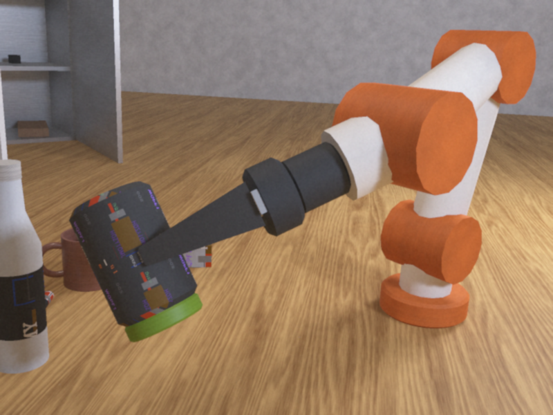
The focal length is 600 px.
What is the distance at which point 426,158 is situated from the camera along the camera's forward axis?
0.518m

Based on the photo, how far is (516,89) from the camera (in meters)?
0.787

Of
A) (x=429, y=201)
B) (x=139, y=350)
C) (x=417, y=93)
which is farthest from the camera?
(x=429, y=201)

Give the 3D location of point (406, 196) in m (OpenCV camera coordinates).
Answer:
(0.325, -0.027, 1.494)

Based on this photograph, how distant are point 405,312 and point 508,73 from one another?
0.340 m

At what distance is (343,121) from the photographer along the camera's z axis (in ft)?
1.865

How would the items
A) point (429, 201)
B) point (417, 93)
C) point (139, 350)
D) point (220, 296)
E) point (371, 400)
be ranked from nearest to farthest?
1. point (417, 93)
2. point (371, 400)
3. point (139, 350)
4. point (429, 201)
5. point (220, 296)

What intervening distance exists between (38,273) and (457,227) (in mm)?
511

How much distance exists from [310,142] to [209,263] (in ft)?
4.296

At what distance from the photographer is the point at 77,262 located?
858mm

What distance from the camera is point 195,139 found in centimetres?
217.3

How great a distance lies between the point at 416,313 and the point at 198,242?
41.4 cm

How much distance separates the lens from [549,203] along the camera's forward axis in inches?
58.91

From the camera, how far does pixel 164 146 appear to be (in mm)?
2014

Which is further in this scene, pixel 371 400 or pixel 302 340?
pixel 302 340

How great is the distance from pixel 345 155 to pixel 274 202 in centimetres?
7.5

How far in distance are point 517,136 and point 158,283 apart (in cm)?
242.4

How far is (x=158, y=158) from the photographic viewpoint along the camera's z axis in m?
1.821

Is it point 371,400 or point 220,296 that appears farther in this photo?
point 220,296

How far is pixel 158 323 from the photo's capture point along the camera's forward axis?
0.501 m

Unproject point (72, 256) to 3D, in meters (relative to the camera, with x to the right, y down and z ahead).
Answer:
(-0.294, 0.071, 0.858)

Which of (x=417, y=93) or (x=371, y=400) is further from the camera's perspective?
(x=371, y=400)

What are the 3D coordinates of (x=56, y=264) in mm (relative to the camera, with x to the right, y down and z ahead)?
(-357, 92, 966)
